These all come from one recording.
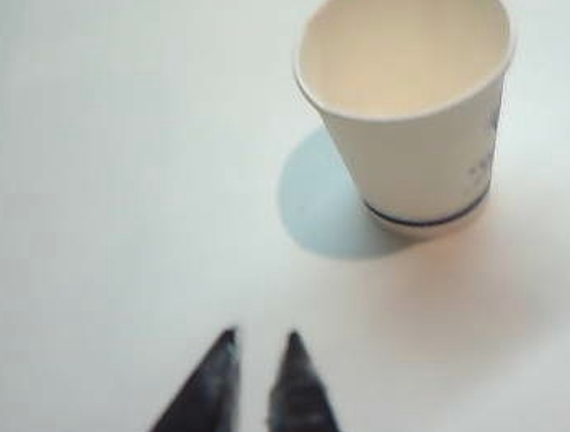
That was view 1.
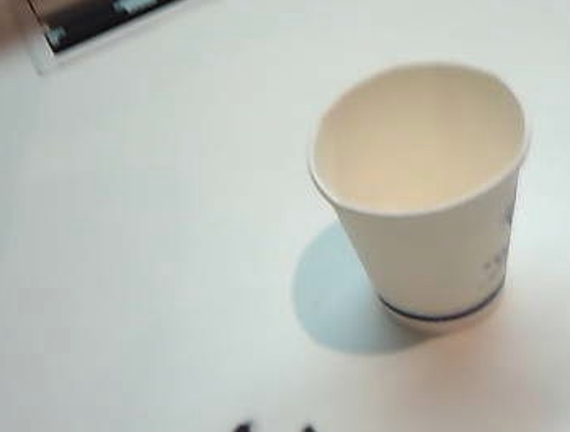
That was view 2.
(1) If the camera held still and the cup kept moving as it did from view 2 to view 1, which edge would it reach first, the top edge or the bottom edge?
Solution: the top edge
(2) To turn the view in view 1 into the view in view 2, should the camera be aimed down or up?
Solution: up
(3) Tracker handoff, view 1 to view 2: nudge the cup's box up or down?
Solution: down
